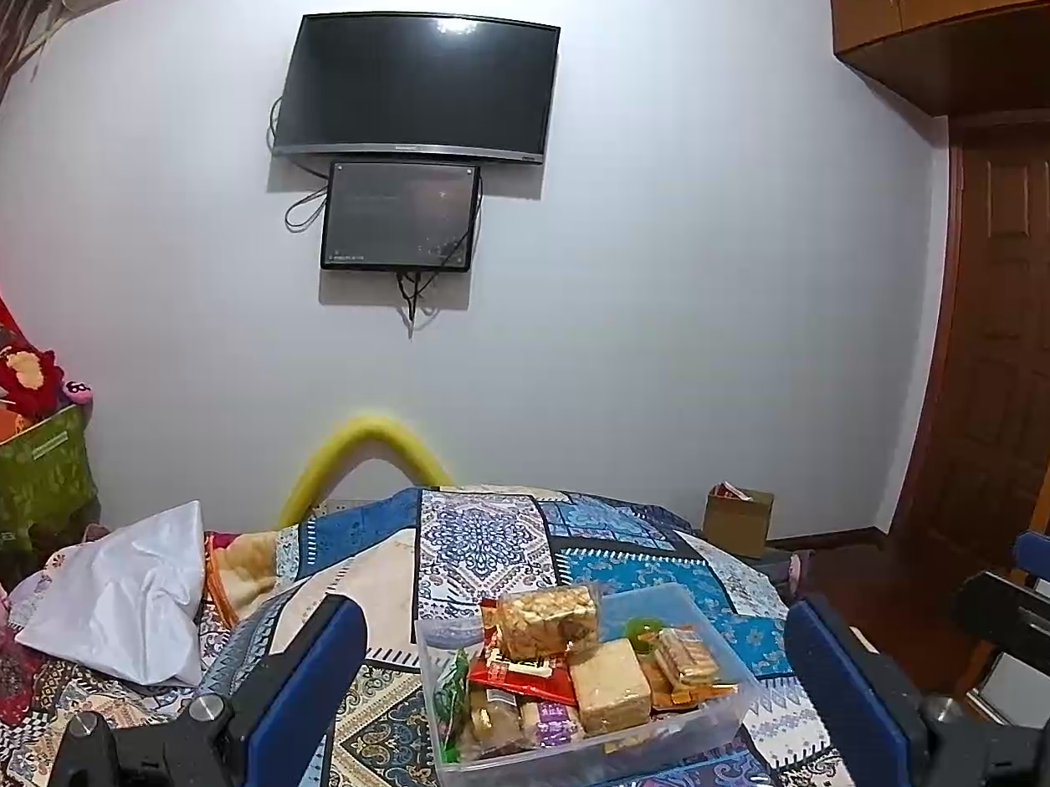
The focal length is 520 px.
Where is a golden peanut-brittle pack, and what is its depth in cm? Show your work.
Location: (546, 623)
Opposite edges: (499, 628), (598, 616)
Size in the image = √((598 − 499)² + (628 − 616)²) = 100 px
Actual size ≈ 7.6 cm
Depth = focal length × actual size ÷ size in the image = 520 × 7.6 ÷ 100 = 39.5 cm
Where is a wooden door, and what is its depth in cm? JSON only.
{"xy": [1011, 330], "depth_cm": 137.8}
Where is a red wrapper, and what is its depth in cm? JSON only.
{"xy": [522, 675], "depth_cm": 37.2}
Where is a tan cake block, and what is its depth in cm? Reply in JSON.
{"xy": [612, 684], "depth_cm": 36.5}
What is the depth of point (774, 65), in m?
1.295
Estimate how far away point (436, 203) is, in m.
1.145
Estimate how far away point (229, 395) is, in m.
1.201
